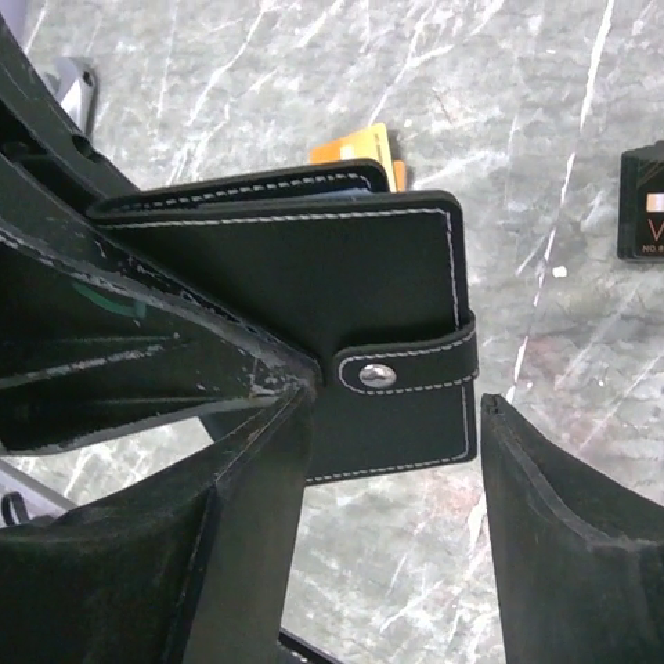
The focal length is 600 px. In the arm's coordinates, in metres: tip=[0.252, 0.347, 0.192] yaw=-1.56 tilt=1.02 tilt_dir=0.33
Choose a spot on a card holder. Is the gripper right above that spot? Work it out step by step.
Card holder: at (336, 270)
Spot straight below the gripper: (432, 400)
Offset right in the picture ~ -0.006 m
Offset up in the picture ~ 0.032 m
Picture right, in the arm's axes = (cos(yaw), sin(yaw)) = (cos(-1.56), sin(-1.56)) = (0.011, -1.000)
Picture up, in the arm's axes = (-sin(yaw), cos(yaw)) = (1.000, 0.011)
Move = offset right * picture right + offset up * picture up = -0.006 * (0.011, -1.000) + 0.032 * (1.000, 0.011) = (0.032, 0.006) m
New position = tip + move = (0.252, 0.347) + (0.032, 0.006) = (0.284, 0.353) m
Distance to move = sqrt(0.032**2 + 0.006**2) = 0.033 m
Lined up (within 0.02 m)? 0.033 >= 0.02, so no
